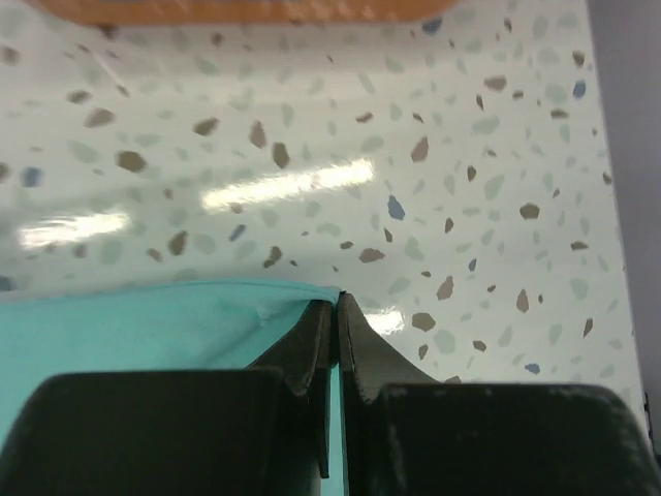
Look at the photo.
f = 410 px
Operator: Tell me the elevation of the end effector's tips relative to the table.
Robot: Approx. 18.3 cm.
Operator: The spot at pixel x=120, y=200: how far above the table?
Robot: Approx. 0.0 cm.
